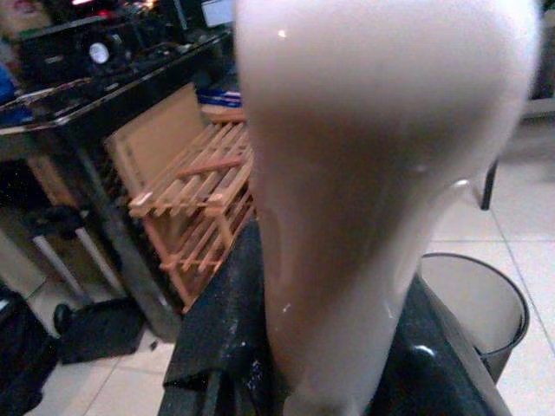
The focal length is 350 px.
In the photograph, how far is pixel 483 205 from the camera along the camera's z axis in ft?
3.81

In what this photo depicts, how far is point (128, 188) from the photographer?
0.82m

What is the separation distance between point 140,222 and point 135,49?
1.830 feet

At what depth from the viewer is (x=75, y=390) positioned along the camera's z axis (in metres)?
0.92

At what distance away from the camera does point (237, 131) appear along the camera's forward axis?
40.39 inches

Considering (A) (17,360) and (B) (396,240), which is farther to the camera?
(A) (17,360)

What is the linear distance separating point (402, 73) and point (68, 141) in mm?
767

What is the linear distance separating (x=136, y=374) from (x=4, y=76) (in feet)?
2.73

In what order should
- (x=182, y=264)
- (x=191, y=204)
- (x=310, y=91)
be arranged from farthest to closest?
(x=182, y=264)
(x=191, y=204)
(x=310, y=91)

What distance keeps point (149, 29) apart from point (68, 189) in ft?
1.84

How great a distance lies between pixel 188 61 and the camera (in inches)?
40.41

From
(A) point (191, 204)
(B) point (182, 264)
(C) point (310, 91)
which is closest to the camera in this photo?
(C) point (310, 91)

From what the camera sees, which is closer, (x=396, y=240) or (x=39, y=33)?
(x=396, y=240)

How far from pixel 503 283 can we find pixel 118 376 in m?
0.94

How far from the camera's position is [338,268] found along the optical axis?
60mm

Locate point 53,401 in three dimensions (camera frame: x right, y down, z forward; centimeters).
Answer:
(-58.6, 50.2, 90.5)

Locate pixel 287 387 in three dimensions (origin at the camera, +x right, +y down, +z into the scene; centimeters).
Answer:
(0.1, 3.2, 6.2)

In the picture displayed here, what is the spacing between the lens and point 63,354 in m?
0.98

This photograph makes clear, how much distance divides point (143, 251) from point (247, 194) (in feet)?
1.15

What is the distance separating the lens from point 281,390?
0.06 m

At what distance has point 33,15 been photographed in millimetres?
1119

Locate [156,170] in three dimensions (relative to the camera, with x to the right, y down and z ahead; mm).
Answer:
(-318, -95, 906)

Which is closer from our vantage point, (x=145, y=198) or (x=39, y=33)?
(x=145, y=198)
